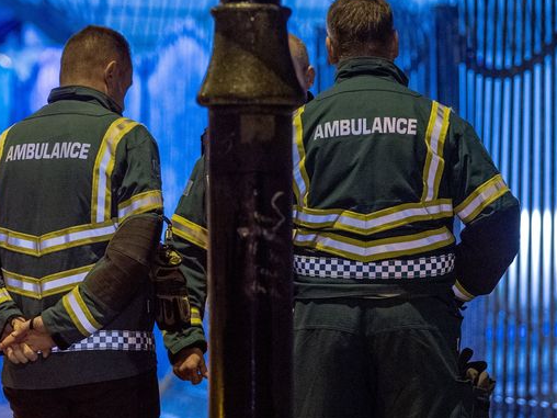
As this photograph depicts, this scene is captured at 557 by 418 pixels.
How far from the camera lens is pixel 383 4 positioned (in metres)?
10.3

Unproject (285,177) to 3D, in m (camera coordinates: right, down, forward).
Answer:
(0.02, -0.07, 8.00)

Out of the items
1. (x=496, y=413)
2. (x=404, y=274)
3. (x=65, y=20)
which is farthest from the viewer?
(x=65, y=20)

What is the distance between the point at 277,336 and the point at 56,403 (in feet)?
7.72

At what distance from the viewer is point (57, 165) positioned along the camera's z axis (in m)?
10.1

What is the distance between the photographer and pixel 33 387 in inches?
399

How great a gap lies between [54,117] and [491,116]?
6.46 metres

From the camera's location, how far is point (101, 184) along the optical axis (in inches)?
395

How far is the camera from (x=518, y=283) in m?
16.0

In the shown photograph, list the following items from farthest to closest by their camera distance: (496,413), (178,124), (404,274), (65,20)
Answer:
1. (65,20)
2. (178,124)
3. (496,413)
4. (404,274)

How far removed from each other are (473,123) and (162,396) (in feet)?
26.4

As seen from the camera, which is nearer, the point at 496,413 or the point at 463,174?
the point at 463,174

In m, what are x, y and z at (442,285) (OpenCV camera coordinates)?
(0.47, 0.22, 9.78)

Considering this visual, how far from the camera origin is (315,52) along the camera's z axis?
19.5 meters

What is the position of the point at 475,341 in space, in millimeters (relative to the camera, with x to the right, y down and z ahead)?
(991, 668, 17125)

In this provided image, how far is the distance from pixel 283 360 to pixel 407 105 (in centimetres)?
204

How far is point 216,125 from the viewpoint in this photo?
26.1 feet

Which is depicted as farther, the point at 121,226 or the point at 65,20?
the point at 65,20

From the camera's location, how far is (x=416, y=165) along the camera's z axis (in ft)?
31.9

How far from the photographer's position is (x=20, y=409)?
33.7ft

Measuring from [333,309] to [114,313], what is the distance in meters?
0.67

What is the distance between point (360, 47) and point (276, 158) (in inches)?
90.4
